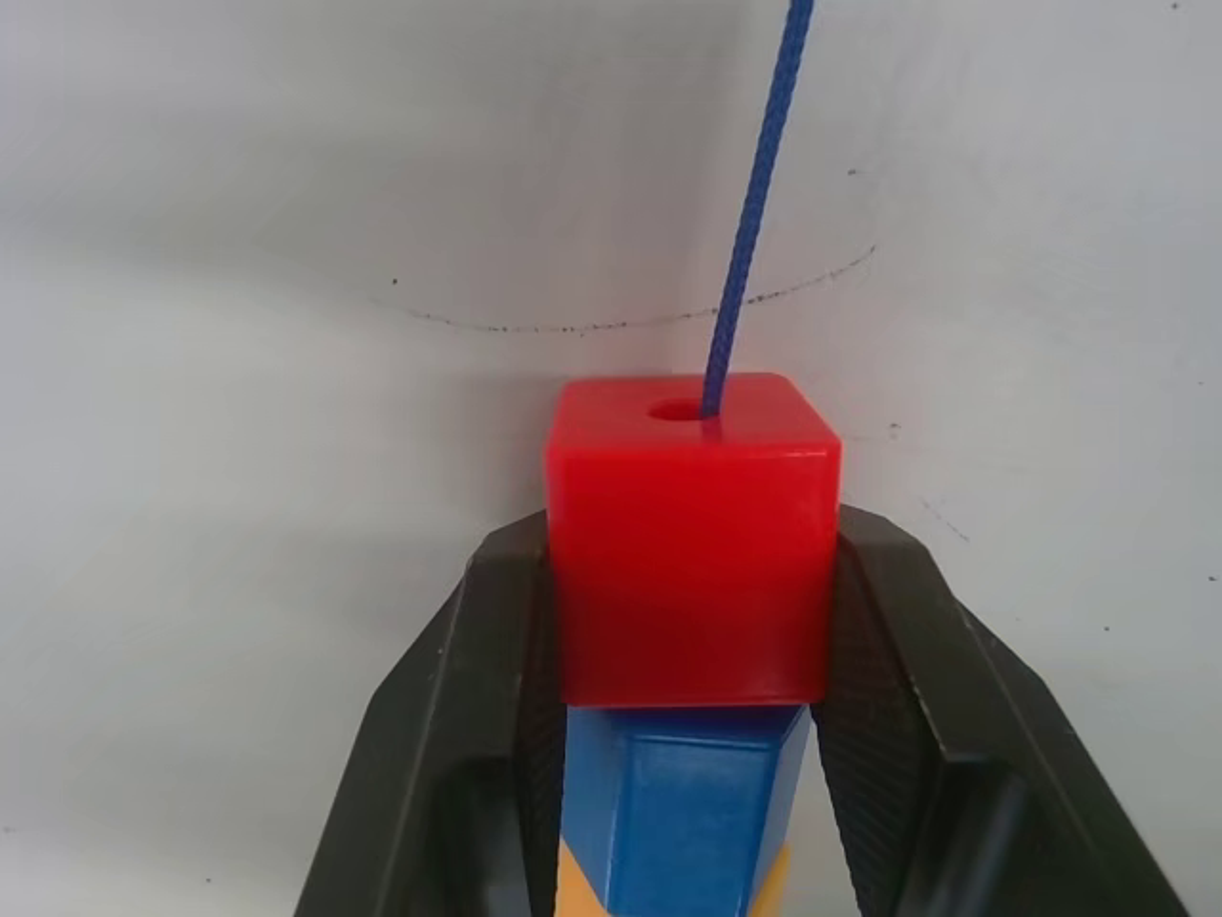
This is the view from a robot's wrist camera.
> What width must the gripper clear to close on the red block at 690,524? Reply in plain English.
The real-world width of the red block at 690,524 is close to 0.029 m.
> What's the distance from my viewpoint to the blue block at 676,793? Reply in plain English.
The range from the camera to the blue block at 676,793 is 0.089 m.
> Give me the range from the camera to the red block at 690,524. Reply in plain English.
The distance between the lens and the red block at 690,524 is 0.076 m.
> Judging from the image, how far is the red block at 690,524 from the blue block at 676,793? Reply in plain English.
The actual distance between the red block at 690,524 and the blue block at 676,793 is close to 0.036 m.
